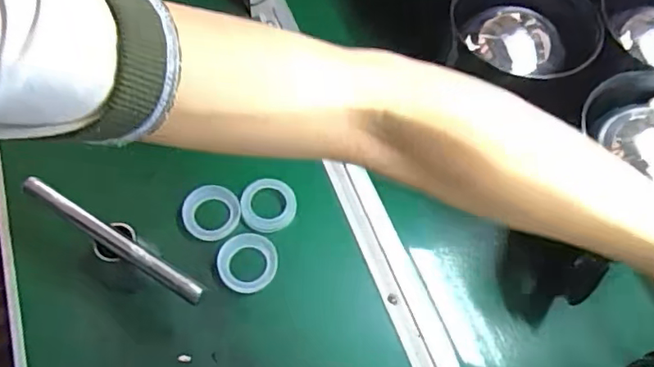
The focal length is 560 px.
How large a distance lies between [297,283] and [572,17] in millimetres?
367

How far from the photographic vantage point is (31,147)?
610 mm

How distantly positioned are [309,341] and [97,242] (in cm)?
21.5

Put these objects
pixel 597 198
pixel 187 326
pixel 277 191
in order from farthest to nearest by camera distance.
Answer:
pixel 277 191, pixel 187 326, pixel 597 198

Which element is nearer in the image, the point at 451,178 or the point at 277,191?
the point at 451,178

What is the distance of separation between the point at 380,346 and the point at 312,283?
91 millimetres

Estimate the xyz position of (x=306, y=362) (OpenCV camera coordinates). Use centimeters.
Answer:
(-2.0, 16.8, 52.3)

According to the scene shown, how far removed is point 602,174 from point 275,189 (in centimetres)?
34.5

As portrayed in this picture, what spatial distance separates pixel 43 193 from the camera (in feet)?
1.683

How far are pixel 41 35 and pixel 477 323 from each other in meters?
0.460

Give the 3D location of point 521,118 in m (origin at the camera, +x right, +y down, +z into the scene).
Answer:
(0.106, -0.035, 0.304)

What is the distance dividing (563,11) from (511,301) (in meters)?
0.281

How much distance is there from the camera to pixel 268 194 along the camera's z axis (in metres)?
0.585

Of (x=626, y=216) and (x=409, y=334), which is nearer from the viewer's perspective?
(x=626, y=216)

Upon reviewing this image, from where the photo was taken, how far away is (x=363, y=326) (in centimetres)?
54.1

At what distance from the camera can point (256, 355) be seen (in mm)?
525

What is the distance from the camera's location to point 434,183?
312 millimetres

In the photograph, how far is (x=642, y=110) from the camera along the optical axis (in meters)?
0.461

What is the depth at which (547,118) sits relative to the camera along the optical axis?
0.304 meters

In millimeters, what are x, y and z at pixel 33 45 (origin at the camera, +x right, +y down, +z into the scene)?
(-105, -49, 199)

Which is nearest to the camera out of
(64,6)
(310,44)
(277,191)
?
(64,6)

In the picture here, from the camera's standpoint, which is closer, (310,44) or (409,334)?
(310,44)

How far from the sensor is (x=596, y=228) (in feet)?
0.979
